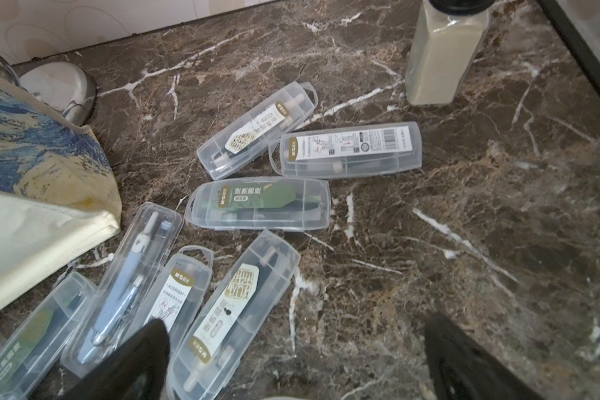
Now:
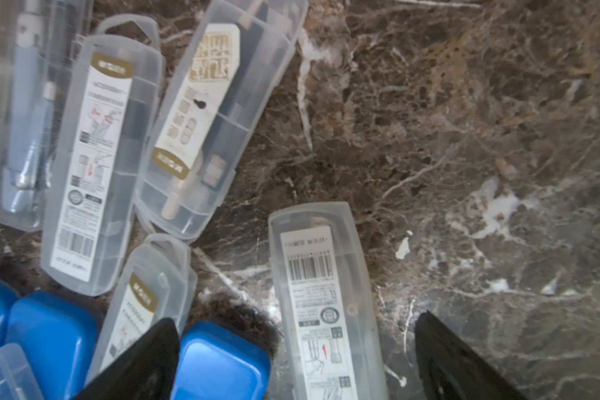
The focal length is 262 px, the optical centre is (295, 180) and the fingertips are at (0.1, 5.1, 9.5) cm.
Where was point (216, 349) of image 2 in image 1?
out of view
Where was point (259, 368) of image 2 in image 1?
out of view
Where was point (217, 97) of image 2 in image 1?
[238, 309]
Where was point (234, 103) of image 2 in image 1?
[248, 314]
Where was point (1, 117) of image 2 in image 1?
[103, 293]
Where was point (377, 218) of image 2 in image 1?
out of view
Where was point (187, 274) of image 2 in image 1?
out of view
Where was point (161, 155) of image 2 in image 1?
[195, 342]
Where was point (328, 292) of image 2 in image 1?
out of view
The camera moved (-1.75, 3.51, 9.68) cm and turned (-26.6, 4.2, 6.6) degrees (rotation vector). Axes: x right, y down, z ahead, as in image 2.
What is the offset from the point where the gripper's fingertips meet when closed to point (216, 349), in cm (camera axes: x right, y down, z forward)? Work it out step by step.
Match in image 1: out of view, so can't triangulate
Depth ≈ 13.4 cm
Right of the camera ≈ -4.0 cm
Down from the camera ≈ 8.0 cm
Offset = (right, down, depth) - fingertips = (-4.0, 8.0, 13.4) - (0.1, 5.1, 9.5) = (-4.1, 2.9, 3.9) cm
Between the fingers? no
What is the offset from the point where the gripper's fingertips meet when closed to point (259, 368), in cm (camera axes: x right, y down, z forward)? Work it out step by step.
Match in image 1: out of view, so can't triangulate
Depth ≈ 13.5 cm
Right of the camera ≈ -1.9 cm
Down from the camera ≈ 9.0 cm
Offset = (right, down, depth) - fingertips = (-1.9, 9.0, 13.5) - (0.1, 5.1, 9.5) = (-2.0, 3.9, 4.0) cm
Between the fingers? no
